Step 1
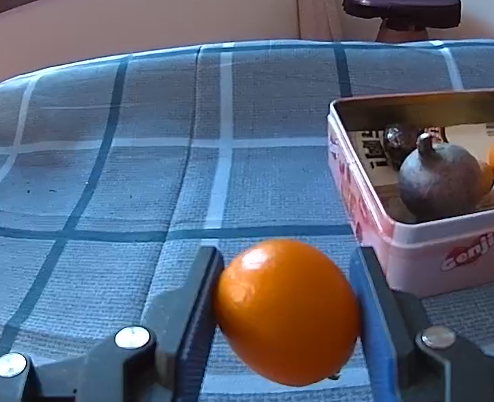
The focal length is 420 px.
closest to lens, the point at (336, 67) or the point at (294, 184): the point at (294, 184)
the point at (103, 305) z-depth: 21.9 centimeters
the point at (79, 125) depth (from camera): 36.5 centimeters
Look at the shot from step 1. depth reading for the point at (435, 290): 19.5 centimeters
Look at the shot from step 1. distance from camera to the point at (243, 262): 10.5 centimeters
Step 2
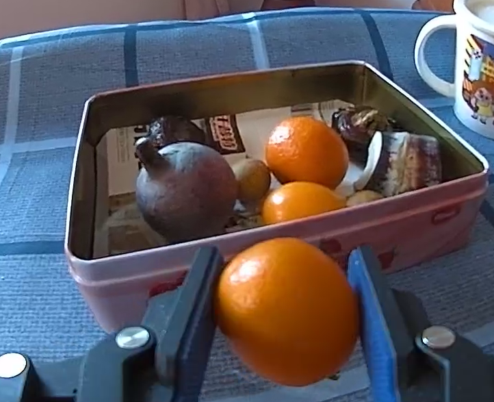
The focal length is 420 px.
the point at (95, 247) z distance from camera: 21.2 centimeters
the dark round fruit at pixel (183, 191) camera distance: 19.1 centimeters
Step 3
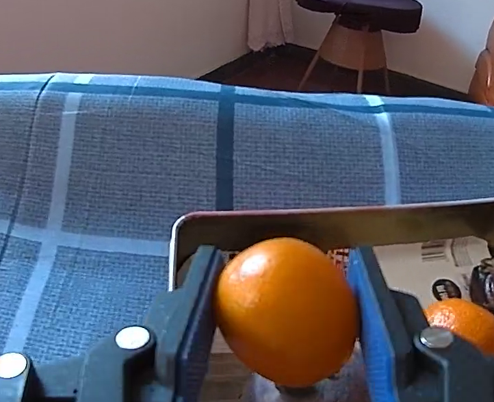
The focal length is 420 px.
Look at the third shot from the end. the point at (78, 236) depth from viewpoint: 27.1 centimeters
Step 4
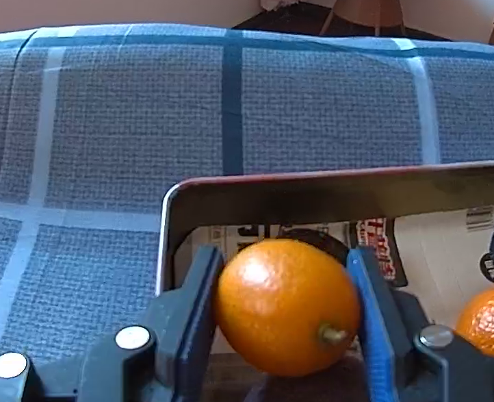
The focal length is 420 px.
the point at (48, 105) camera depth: 21.3 centimeters
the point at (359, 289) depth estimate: 10.4 centimeters
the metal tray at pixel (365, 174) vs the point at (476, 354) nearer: the point at (476, 354)
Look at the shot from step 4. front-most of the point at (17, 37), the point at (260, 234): the point at (260, 234)
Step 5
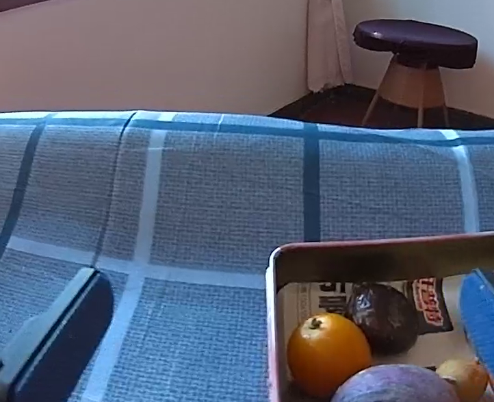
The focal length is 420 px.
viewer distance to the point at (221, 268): 25.0 centimeters
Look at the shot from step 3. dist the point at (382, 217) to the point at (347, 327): 12.9 centimeters
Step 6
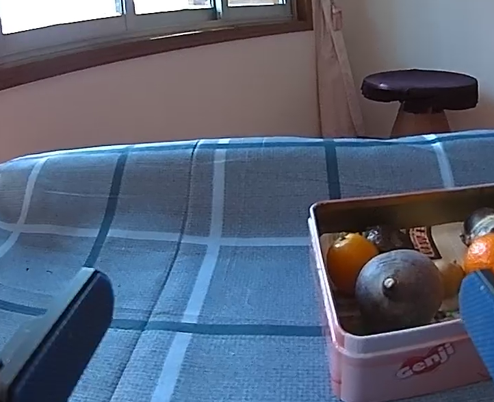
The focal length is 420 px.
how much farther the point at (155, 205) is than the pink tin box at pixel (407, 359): 21.0 centimeters
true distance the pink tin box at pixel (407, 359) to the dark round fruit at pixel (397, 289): 4.6 centimeters
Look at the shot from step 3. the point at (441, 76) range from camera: 215.4 centimeters
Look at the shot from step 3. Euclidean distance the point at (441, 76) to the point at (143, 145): 233.7 centimeters
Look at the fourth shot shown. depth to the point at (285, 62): 21.5 centimeters
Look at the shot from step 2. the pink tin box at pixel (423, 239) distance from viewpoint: 18.8 centimeters
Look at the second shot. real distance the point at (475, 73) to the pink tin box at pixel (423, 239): 15.8 centimeters
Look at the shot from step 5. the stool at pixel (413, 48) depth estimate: 162.5 centimeters
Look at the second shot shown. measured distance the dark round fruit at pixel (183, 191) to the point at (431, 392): 14.4 centimeters
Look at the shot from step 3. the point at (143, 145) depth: 25.6 centimeters
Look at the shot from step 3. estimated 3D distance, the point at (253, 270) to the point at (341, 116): 19.0 centimeters
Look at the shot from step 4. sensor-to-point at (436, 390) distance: 6.8 centimeters
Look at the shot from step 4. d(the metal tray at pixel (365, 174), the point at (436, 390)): 10.7 centimeters
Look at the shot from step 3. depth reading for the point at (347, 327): 9.7 centimeters
